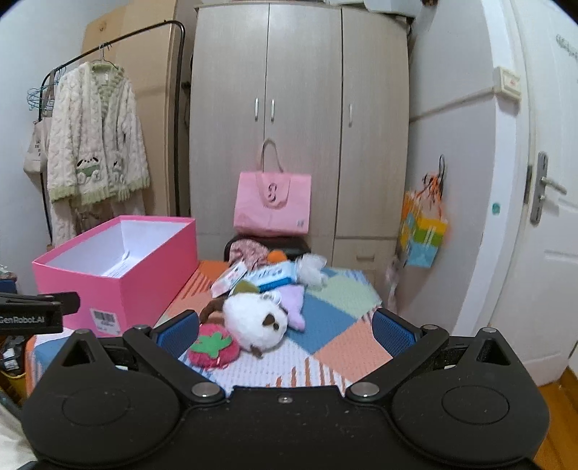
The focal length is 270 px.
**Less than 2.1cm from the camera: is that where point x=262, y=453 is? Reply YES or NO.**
NO

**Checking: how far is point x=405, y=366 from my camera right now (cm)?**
The depth is 6.5cm.

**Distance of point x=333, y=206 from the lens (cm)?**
I'd say 126.1cm.

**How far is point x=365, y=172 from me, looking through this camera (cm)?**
The depth is 120.7cm.

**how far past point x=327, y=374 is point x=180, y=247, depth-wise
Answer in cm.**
Around 16.0cm, I think.

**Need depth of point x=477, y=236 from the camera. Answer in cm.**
It's roughly 66.8cm from the lens.

